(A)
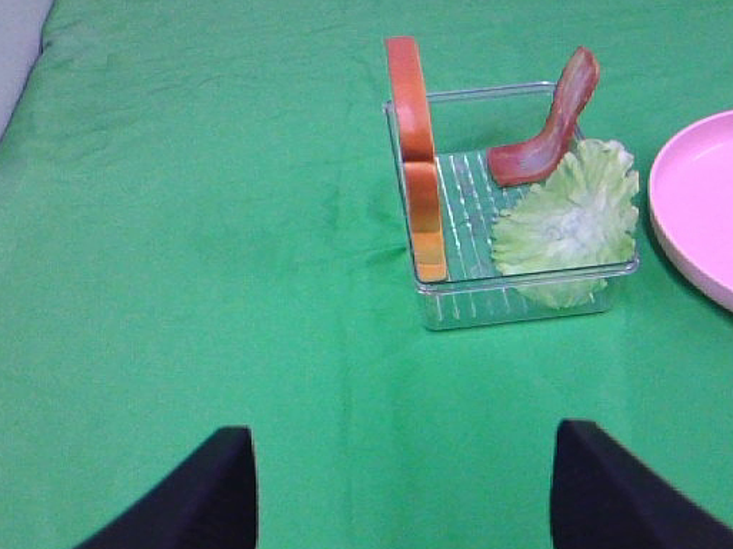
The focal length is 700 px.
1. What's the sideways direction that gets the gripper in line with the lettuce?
right
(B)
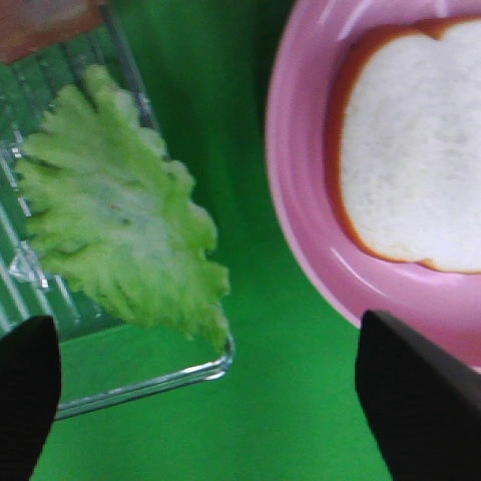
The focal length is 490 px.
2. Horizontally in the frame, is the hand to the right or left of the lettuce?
right
